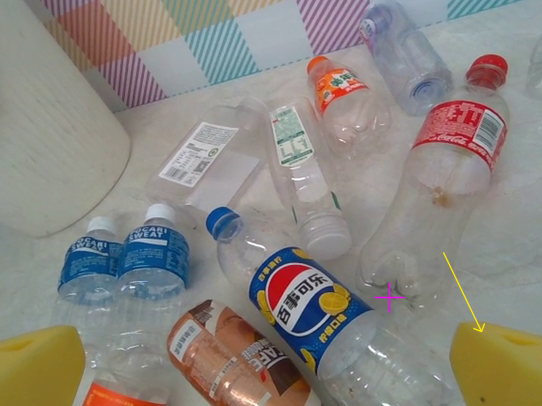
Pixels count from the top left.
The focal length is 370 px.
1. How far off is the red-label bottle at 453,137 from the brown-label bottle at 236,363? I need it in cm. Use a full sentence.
The direct distance between the brown-label bottle at 236,363 and the red-label bottle at 453,137 works out to 21.9 centimetres.
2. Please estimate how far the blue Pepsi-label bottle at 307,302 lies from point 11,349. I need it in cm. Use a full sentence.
Measured point to point, the blue Pepsi-label bottle at 307,302 and point 11,349 are 18.5 centimetres apart.
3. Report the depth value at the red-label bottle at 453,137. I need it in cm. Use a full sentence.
The red-label bottle at 453,137 sits 27.2 centimetres from the camera.
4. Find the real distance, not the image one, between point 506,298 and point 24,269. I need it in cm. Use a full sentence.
As the crow flies, point 506,298 to point 24,269 is 53.8 centimetres.
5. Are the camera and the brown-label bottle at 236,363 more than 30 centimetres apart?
nope
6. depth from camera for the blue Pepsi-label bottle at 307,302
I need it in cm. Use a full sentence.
The blue Pepsi-label bottle at 307,302 appears at a camera distance of 24.0 centimetres.
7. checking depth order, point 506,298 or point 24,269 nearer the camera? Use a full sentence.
In the comparison between point 506,298 and point 24,269, the closer to the camera is point 506,298.
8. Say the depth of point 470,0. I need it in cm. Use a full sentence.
The camera sees point 470,0 at a depth of 44.9 centimetres.
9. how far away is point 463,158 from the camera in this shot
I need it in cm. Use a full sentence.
Point 463,158 has a depth from the camera of 26.5 centimetres.
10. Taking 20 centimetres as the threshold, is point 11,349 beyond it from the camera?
nope
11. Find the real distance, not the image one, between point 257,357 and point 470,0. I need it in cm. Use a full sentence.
distance from point 257,357 to point 470,0 is roughly 47.4 centimetres
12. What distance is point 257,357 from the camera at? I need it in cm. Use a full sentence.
The depth at point 257,357 is 24.0 centimetres.
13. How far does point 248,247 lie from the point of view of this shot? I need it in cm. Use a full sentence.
Point 248,247 sits 29.4 centimetres from the camera.
